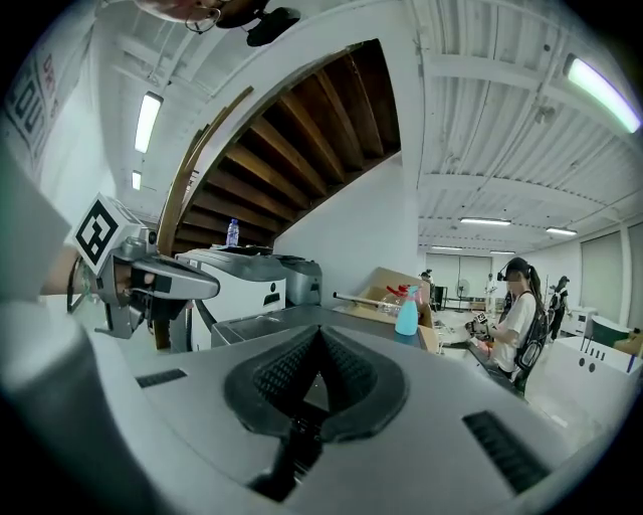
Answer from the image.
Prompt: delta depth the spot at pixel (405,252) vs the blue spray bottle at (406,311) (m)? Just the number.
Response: 1.08

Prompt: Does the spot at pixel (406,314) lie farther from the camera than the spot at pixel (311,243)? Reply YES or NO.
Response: NO

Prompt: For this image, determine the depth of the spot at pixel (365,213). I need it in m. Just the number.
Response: 1.70

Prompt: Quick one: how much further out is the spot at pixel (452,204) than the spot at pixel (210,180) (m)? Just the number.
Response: 1.51

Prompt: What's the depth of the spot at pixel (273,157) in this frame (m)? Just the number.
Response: 1.19

